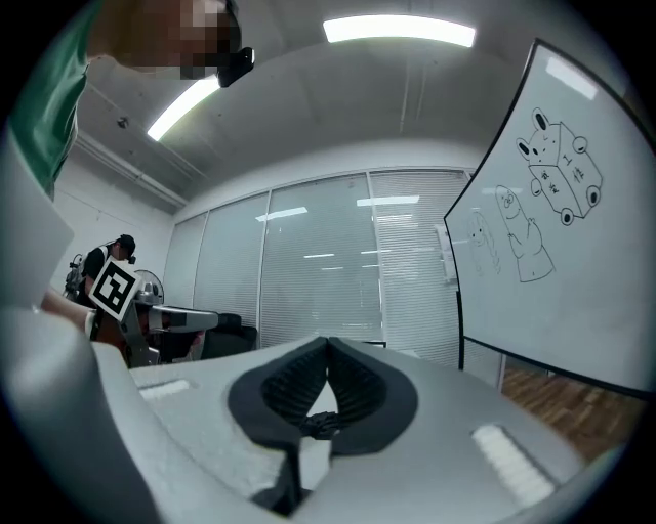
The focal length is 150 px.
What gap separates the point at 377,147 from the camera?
1.524 m

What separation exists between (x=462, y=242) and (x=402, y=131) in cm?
166.9

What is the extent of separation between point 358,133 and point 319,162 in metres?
0.682

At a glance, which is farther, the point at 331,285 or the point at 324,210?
the point at 324,210

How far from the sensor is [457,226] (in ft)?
2.811

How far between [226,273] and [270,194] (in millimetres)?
1022

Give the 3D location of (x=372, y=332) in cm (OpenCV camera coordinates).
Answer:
(33.5, 55.1, 109.9)

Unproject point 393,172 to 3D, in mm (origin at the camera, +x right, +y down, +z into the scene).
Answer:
(663, -907, 1407)

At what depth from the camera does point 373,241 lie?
50.14 inches

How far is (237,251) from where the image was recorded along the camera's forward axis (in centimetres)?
156.9

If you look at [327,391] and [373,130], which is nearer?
[327,391]

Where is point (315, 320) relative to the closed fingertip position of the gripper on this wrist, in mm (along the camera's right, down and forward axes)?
(-103, 443, 1108)

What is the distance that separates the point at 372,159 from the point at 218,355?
2441 mm

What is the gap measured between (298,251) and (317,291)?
405mm

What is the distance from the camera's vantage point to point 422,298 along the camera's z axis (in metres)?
1.074

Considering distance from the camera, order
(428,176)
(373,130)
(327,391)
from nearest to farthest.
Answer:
(327,391) < (428,176) < (373,130)

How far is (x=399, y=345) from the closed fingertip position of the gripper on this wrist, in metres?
1.216

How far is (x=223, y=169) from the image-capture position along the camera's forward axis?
6.894 feet

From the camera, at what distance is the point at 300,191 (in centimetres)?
157.9

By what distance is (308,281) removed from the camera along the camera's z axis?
4.295 ft

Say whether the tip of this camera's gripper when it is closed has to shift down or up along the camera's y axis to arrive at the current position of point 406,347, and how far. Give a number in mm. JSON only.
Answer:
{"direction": "down", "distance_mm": 606}

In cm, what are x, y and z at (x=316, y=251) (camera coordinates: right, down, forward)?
(-11.0, -8.0, 136.4)

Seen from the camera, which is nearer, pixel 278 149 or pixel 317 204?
pixel 317 204

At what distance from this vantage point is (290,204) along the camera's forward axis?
61.62 inches

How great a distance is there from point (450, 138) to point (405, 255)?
5.836ft

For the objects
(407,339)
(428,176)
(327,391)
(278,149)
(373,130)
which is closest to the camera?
(327,391)

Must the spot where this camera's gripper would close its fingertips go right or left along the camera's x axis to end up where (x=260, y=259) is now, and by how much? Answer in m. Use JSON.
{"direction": "left", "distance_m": 0.664}
